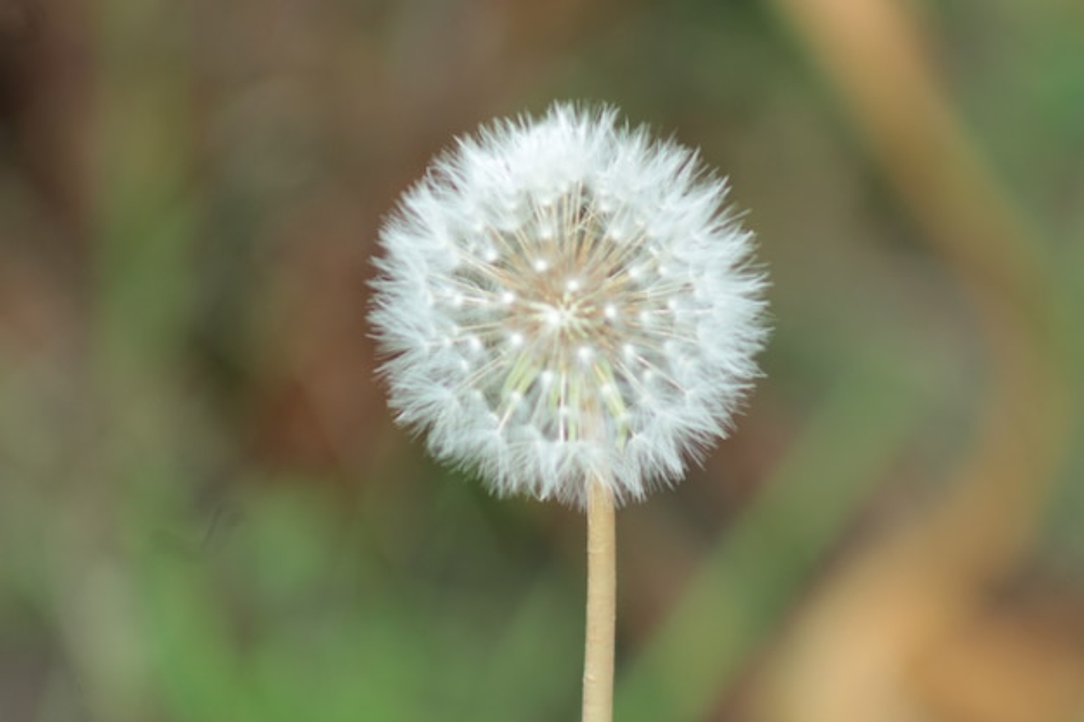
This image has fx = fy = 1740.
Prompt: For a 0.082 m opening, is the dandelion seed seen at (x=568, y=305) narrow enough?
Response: Yes.

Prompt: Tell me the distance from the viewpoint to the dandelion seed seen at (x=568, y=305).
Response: 0.179 m.

